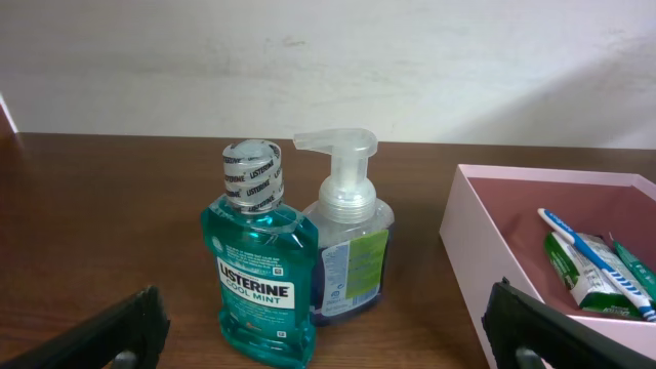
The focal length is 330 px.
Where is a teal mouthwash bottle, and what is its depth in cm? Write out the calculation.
Pixel: (261, 279)
Endpoints: (213, 254), (317, 254)
Size in pixels = 317 - 213 = 104 px
Physical size: about 6.6 cm
Depth = focal length * physical size / size in pixels = 330 * 6.6 / 104 = 20.9 cm
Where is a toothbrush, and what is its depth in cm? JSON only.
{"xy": [584, 252], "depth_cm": 32.5}
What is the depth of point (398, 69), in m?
0.566
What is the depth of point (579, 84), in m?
0.580
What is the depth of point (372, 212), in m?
0.239
